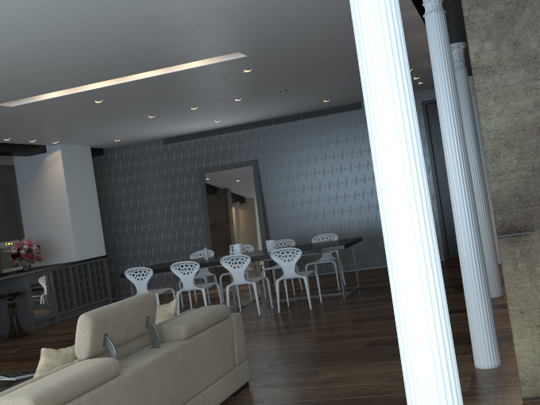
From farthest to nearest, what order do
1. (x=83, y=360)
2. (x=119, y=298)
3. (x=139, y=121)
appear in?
(x=119, y=298) → (x=139, y=121) → (x=83, y=360)

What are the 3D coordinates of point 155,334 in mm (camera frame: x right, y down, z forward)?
(-740, 855, 4614)

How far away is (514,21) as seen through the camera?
4.10 meters

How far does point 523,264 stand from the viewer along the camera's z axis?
13.6 feet

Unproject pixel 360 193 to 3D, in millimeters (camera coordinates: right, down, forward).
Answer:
(1642, -165, 12635)

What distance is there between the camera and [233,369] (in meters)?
5.35

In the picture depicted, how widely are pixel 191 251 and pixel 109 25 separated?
844 centimetres

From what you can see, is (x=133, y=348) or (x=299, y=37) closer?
(x=133, y=348)

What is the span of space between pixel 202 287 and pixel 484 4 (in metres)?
6.34

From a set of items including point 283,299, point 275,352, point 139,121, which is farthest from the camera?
point 139,121

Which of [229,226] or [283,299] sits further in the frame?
[229,226]

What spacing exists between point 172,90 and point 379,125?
22.7ft

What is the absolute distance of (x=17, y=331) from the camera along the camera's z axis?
10749 mm

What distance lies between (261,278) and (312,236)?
11.8 ft

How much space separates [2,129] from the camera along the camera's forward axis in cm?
997

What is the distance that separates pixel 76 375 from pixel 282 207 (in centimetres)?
963

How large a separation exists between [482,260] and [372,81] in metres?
3.13

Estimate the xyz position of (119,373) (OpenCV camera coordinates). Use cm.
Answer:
(-84, 95, 399)

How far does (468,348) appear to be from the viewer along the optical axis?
5.69 m

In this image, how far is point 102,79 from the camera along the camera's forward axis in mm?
7613

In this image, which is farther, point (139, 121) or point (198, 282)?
point (198, 282)

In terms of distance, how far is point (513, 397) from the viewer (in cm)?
429

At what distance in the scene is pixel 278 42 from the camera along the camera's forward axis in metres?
7.03
